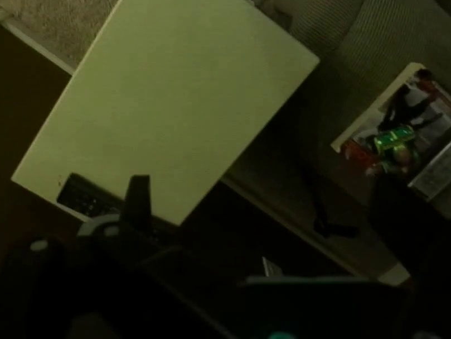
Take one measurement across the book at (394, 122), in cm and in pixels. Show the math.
Actual size ≈ 12.9 cm
Edge pixels: (373, 101), (430, 157)
Size in the image = √((430 − 373)² + (157 − 101)²) = 80 px
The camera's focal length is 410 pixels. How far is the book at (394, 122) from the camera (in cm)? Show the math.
Distance from the camera = focal length × actual size ÷ size in the image = 410 × 12.9 ÷ 80 = 66.1 cm
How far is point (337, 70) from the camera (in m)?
0.64
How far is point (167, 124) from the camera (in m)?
0.59
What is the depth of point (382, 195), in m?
0.15
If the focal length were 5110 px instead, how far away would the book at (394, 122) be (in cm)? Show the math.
Distance from the camera = focal length × actual size ÷ size in the image = 5110 × 12.9 ÷ 80 = 824.0 cm
